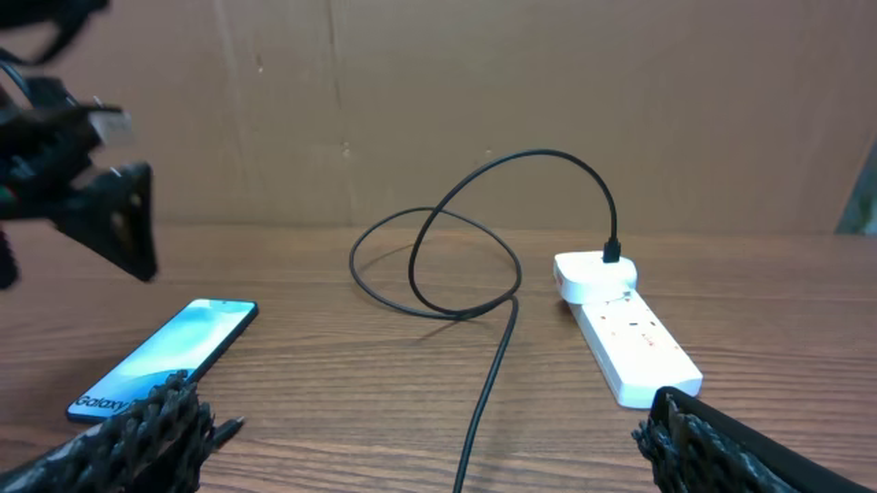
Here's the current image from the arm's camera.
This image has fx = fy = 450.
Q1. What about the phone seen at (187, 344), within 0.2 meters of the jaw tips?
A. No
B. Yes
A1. A. No

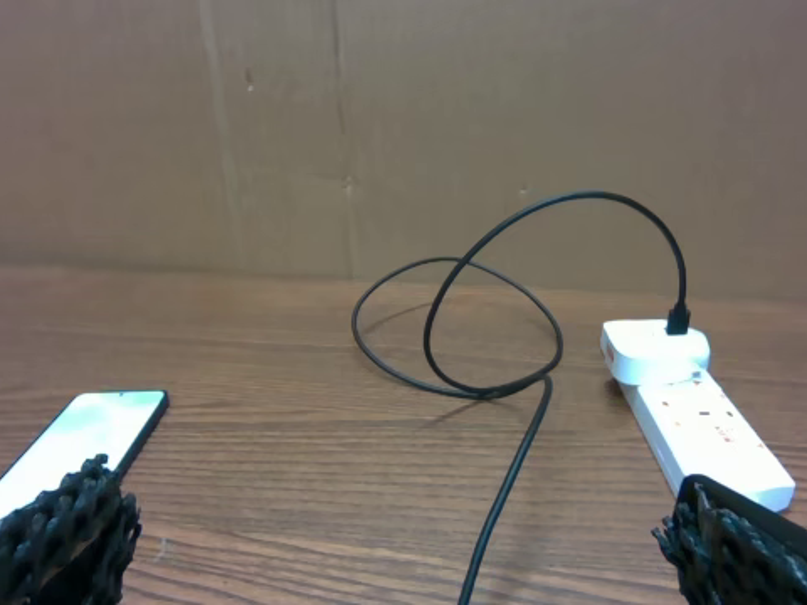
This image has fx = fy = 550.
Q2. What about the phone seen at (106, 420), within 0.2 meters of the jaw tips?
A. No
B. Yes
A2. A. No

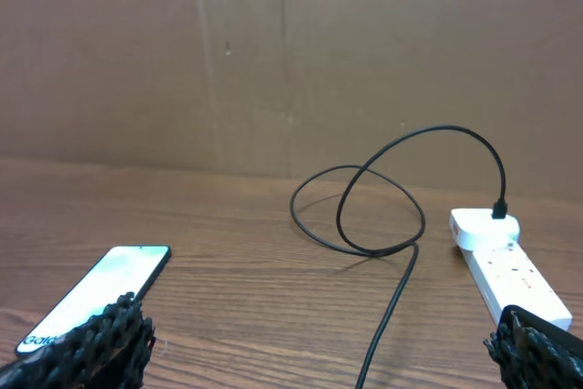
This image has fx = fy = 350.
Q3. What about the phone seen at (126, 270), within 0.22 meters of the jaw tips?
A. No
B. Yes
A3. A. No

